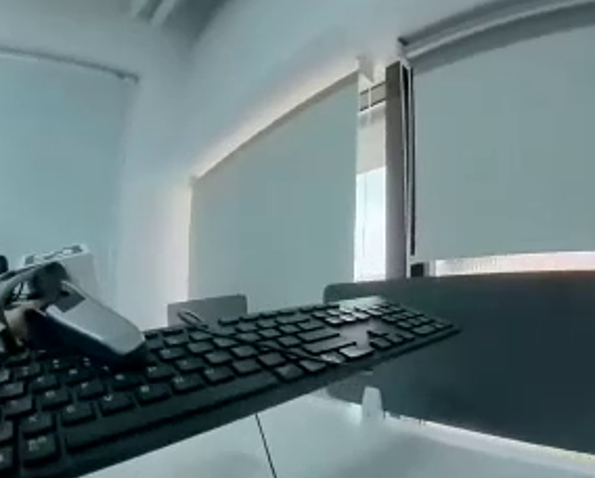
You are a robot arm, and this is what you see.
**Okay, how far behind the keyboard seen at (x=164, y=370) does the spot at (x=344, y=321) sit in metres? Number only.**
0.106

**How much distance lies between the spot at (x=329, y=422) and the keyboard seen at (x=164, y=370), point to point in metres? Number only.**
0.428

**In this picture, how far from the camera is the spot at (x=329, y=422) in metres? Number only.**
0.481

